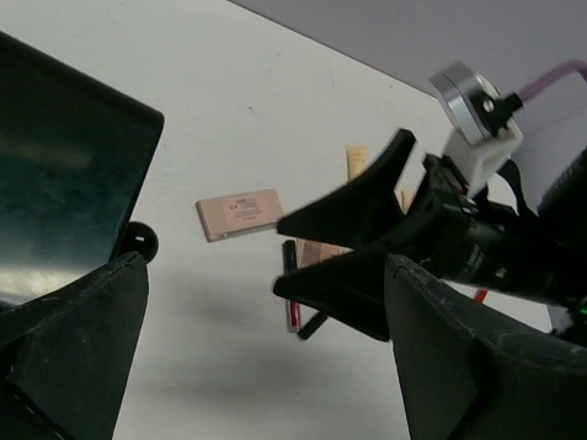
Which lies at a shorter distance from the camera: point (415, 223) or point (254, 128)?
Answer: point (415, 223)
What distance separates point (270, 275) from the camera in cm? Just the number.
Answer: 54.9
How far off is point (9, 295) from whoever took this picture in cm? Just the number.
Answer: 23.7
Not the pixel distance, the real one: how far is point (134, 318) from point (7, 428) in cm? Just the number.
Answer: 6.2
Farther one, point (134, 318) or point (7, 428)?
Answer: point (134, 318)
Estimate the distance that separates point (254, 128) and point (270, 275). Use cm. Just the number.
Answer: 19.1
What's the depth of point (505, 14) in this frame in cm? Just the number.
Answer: 70.4
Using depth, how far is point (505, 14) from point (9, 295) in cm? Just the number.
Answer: 73.4
